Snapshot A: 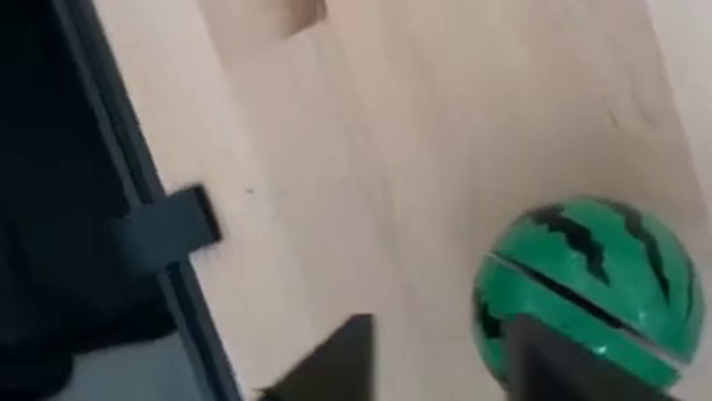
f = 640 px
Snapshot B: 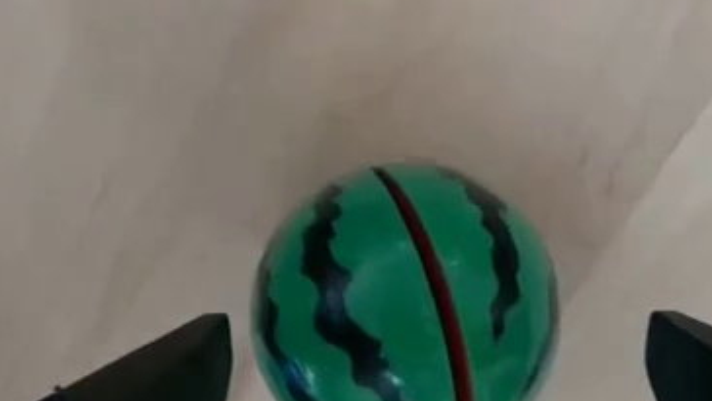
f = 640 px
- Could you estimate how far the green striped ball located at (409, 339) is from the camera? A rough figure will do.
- 10cm
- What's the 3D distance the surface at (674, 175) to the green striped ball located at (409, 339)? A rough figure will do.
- 8cm
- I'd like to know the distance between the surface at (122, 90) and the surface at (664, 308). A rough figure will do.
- 14cm
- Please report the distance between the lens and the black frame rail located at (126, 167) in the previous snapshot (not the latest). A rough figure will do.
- 21cm
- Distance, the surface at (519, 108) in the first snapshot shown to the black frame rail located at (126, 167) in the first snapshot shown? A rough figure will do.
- 13cm
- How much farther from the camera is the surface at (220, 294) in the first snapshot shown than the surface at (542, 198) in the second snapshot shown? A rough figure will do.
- 6cm
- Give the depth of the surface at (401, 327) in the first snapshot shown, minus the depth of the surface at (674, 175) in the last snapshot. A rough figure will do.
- 5cm
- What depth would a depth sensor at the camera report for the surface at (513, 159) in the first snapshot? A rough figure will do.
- 17cm
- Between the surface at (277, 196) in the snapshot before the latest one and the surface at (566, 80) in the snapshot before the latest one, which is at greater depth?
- the surface at (277, 196) in the snapshot before the latest one
